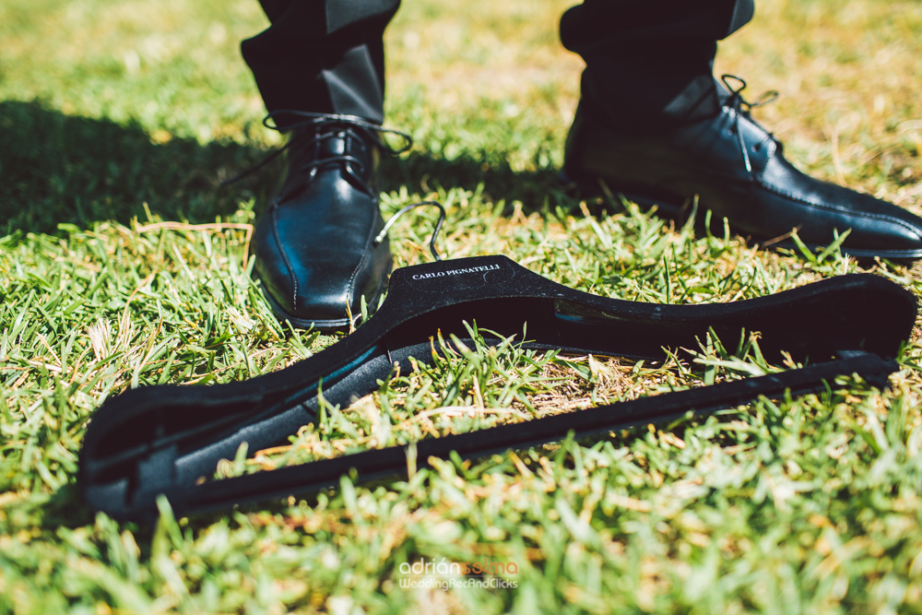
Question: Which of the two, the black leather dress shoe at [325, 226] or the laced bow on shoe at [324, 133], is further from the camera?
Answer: the laced bow on shoe

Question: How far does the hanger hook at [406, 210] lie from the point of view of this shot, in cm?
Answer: 43 cm

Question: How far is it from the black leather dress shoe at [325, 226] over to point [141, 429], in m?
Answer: 0.18 m

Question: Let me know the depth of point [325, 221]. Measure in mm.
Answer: 412 mm

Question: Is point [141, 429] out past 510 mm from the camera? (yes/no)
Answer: no

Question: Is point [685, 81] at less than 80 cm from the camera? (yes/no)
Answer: yes

